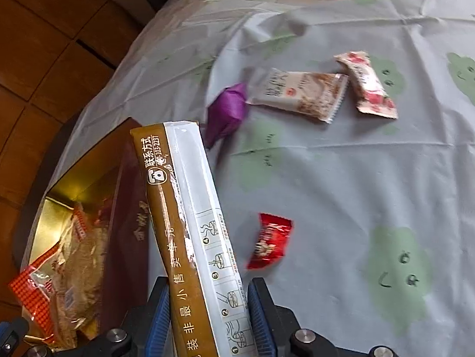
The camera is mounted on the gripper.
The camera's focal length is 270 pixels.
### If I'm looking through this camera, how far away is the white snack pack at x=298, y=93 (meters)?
Its depth is about 0.208 meters.

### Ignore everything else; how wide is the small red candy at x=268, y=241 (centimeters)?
Maybe 2.1 centimeters.

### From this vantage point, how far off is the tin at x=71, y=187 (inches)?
Estimated at 17.0 inches.

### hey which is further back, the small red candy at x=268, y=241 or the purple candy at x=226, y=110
I think the purple candy.

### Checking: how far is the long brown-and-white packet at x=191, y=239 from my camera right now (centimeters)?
Depth: 12.2 centimeters.

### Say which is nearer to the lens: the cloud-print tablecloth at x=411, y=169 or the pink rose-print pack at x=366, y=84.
The cloud-print tablecloth is closer to the camera.

